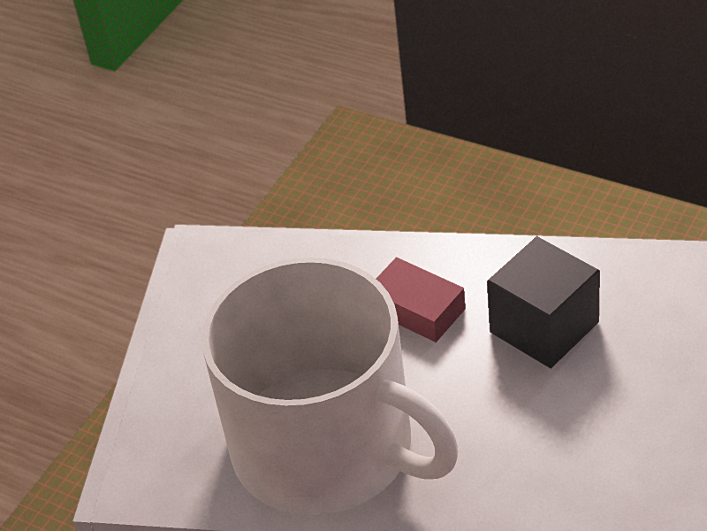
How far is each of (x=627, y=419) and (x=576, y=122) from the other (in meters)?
1.04

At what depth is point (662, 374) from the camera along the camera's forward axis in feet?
2.47

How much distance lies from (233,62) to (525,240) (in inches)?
91.94

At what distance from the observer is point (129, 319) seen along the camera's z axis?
2.65 meters

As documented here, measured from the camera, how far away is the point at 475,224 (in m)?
1.53

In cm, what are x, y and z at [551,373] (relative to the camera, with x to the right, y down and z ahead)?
(9.6, 5.2, 76.0)

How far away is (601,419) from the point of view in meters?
0.74

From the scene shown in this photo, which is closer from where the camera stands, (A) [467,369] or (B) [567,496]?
(B) [567,496]

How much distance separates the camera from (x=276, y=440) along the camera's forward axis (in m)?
0.68

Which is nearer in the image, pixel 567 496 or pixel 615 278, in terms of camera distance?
pixel 567 496

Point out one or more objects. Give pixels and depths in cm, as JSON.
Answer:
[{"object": "block", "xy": [422, 298], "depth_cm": 78.1}]

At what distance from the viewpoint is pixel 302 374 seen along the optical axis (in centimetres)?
77.0

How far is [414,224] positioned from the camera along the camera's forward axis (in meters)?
1.54

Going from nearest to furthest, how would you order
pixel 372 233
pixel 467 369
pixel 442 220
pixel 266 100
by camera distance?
pixel 467 369
pixel 372 233
pixel 442 220
pixel 266 100

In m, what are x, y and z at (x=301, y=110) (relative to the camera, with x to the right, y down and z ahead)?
(-0.098, -0.294, 2.981)

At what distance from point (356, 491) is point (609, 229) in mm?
843

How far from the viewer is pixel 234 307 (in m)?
0.72

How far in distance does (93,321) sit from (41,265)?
0.590 feet
